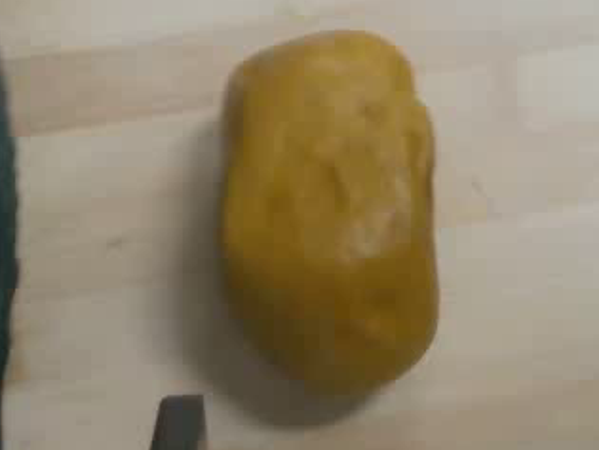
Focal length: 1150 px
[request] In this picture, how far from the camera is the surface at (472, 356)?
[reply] Its depth is about 309 mm.
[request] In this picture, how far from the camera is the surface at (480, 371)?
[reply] Its depth is about 308 mm.
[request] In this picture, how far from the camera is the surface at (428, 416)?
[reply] Its depth is about 303 mm.
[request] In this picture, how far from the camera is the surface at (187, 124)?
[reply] Its depth is about 319 mm.
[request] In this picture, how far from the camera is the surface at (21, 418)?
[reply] Its depth is about 288 mm.
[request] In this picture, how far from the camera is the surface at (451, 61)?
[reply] Its depth is about 335 mm.
